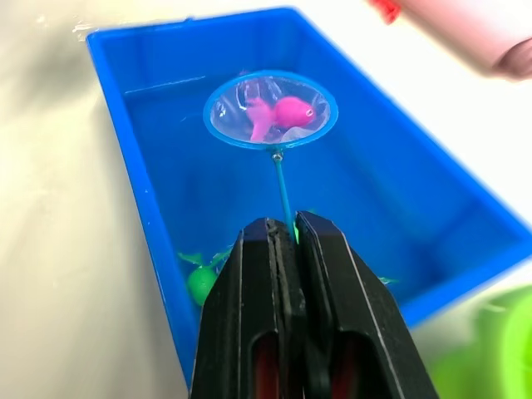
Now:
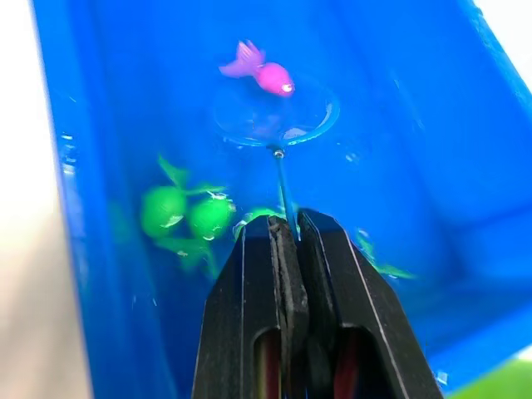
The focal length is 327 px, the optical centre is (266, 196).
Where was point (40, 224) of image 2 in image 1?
[124, 279]
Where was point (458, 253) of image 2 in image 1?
[432, 259]
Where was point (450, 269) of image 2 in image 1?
[427, 272]
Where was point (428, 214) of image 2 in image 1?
[401, 234]
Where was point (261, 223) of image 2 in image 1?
on the gripper
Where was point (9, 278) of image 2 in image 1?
[107, 319]
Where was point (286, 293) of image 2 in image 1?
on the gripper
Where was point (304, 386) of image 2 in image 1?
on the gripper
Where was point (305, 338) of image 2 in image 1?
on the gripper
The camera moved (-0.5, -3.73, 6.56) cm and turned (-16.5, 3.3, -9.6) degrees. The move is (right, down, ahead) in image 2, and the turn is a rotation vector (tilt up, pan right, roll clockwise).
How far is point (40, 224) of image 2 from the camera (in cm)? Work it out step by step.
In image 1: (124, 279)
Lens distortion: small
Corrected for the turn = (124, 279) rotated by (16.5, -3.3, 9.6) degrees = (100, 158)
Shift in y = 158 - 224 = -66 px
Pixels from centre = 158 - 196 = -38 px
Depth = (focal length · move down - pixels from centre · move ahead) / shift = (327 · (-3.73) - (-38) · 6.56) / (-66) = (-1219.71 - (-249.28)) / (-66) = -970.43 / (-66) = 14.7 cm
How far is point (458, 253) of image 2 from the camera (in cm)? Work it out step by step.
In image 1: (432, 259)
Lens distortion: small
Corrected for the turn = (432, 259) rotated by (16.5, -3.3, 9.6) degrees = (401, 188)
Shift in y = 188 - 253 = -65 px
Pixels from centre = 188 - 196 = -8 px
Depth = (focal length · move down - pixels from centre · move ahead) / shift = (327 · (-3.73) - (-8) · 6.56) / (-65) = (-1219.71 - (-52.48)) / (-65) = -1167.23 / (-65) = 18.0 cm
